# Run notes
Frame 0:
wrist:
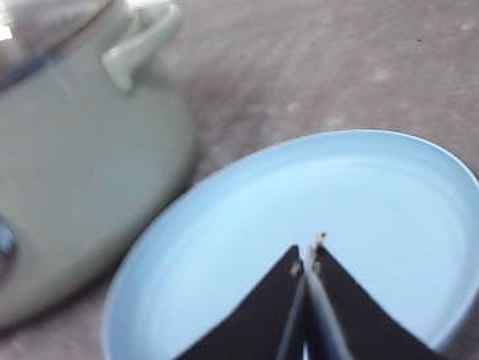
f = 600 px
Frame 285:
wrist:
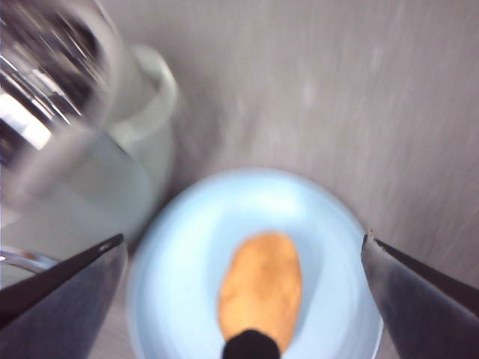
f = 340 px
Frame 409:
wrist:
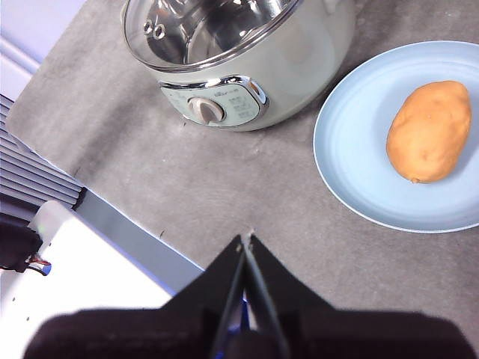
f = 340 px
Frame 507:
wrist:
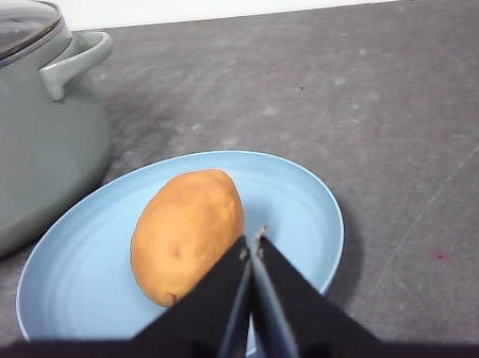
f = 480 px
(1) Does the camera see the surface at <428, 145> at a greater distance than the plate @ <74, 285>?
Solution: Yes
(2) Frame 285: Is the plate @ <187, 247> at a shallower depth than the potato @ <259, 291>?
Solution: No
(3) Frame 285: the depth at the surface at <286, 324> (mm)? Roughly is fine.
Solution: 234 mm
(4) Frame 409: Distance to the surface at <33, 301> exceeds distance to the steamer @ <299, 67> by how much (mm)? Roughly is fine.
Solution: 152 mm
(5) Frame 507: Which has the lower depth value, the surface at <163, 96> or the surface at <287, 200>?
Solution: The surface at <287, 200>
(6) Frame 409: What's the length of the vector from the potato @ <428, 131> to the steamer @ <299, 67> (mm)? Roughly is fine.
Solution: 132 mm
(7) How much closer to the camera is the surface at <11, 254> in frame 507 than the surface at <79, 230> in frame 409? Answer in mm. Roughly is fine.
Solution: 140 mm
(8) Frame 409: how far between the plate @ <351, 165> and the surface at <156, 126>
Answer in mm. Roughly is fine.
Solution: 300 mm
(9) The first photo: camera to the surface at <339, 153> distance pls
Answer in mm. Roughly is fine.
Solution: 373 mm
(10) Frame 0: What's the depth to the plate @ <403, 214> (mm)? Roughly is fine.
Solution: 319 mm
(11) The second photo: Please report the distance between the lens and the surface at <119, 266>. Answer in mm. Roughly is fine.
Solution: 121 mm
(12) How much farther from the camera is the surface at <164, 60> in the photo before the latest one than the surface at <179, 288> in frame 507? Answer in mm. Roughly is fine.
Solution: 137 mm
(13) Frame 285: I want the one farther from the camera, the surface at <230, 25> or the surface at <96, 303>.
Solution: The surface at <230, 25>
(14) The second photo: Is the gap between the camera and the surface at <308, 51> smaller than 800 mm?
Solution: Yes
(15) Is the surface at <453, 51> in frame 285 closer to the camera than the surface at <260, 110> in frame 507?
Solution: Yes
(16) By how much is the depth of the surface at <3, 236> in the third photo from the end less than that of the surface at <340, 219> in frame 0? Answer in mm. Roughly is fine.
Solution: 133 mm
